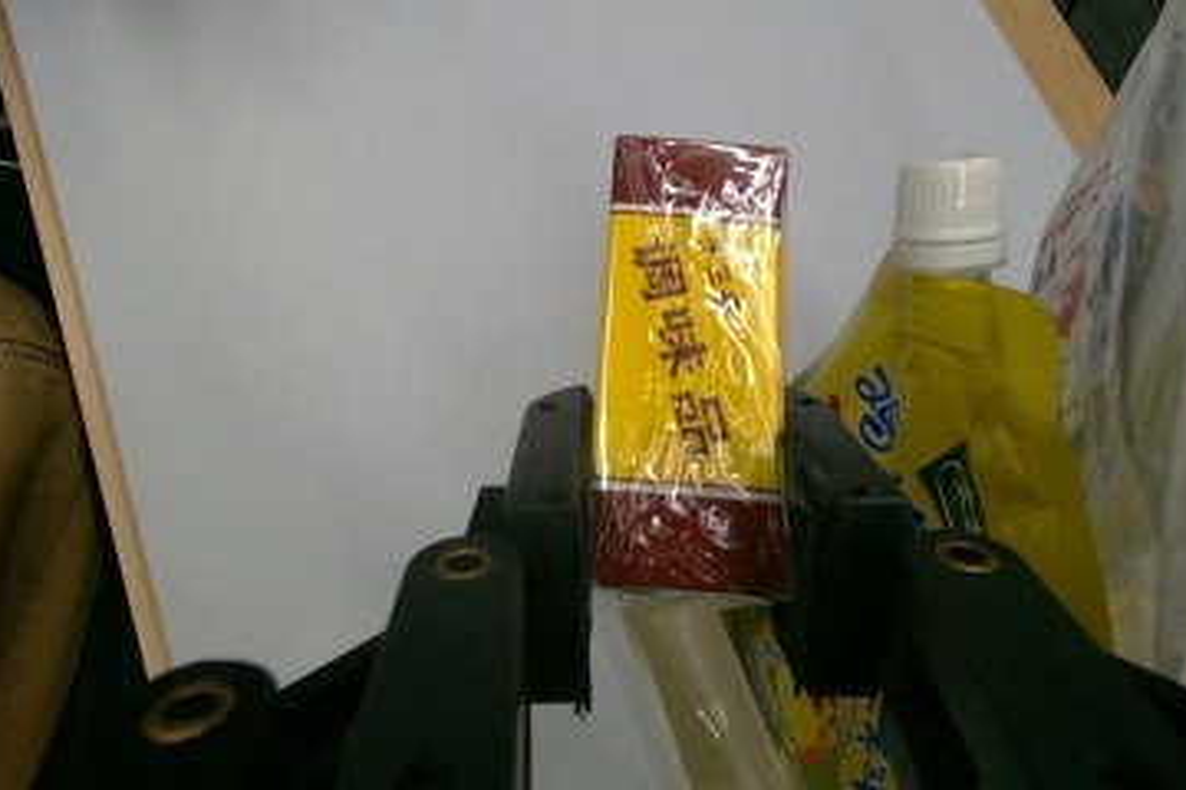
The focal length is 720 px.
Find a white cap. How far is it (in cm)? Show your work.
Location: (950, 189)
Endpoints: (950, 159), (950, 271)
Apparent size = 271 − 159 = 112 px
Real size ≈ 2.1 cm
Distance from the camera = focal length × real size / apparent size = 720 × 2.1 / 112 = 13.5 cm
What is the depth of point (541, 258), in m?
0.338
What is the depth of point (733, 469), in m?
0.094
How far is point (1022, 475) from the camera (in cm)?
11.9
